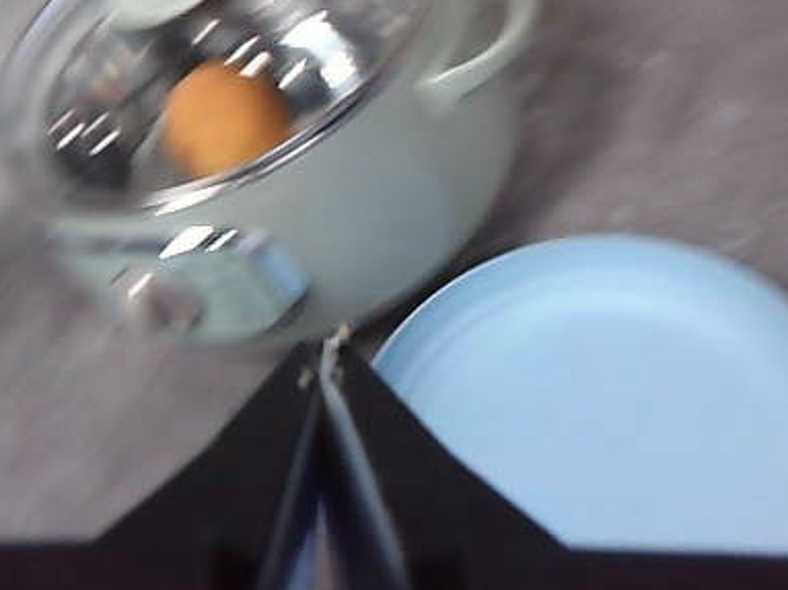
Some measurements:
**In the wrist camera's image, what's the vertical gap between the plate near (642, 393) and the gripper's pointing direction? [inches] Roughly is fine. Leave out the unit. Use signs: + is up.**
-6

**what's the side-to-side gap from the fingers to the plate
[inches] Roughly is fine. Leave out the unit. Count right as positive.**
5

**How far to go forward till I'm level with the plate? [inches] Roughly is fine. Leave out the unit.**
8

